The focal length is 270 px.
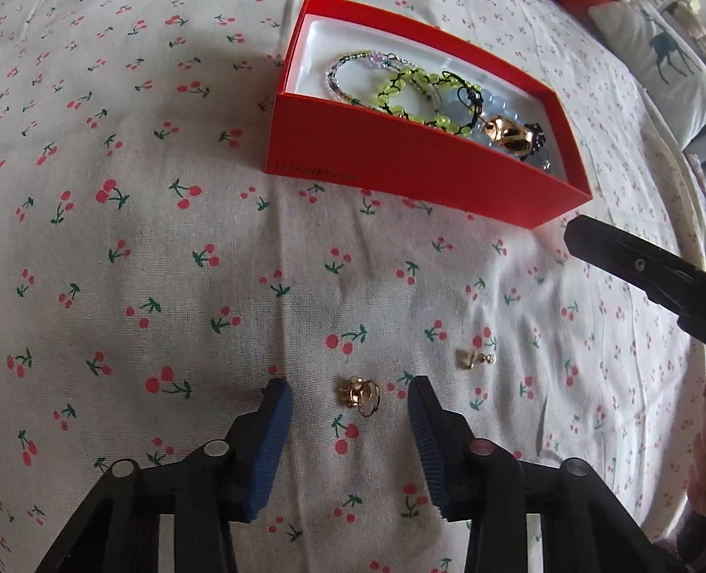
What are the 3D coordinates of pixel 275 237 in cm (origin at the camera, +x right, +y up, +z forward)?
(-3.5, 2.6, 14.0)

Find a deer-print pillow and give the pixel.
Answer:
(662, 53)

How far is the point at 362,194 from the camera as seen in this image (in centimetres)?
16.3

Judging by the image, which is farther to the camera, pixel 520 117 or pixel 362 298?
pixel 520 117

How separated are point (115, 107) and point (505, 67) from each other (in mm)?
238

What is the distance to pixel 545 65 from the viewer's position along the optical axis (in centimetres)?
27.4

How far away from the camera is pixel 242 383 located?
0.12 meters

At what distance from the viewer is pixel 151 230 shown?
0.12 m

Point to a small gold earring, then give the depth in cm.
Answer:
(475,358), 16.0 cm

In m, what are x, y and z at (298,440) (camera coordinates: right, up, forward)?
(-0.023, -0.060, 0.124)

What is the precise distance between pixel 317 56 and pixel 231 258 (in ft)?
0.36

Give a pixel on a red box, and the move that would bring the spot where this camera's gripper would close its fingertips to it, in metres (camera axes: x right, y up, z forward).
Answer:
(397,154), offset (0.020, 0.098, 0.004)

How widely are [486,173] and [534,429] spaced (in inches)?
5.74

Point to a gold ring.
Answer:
[360,393]

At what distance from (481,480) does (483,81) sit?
0.21 m

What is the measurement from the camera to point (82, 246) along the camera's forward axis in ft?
0.34

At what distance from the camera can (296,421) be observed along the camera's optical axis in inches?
4.96

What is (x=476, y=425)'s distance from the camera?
0.497 ft

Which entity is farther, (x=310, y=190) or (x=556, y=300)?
(x=556, y=300)

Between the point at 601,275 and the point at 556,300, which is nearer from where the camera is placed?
the point at 556,300

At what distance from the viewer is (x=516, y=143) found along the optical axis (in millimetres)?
145
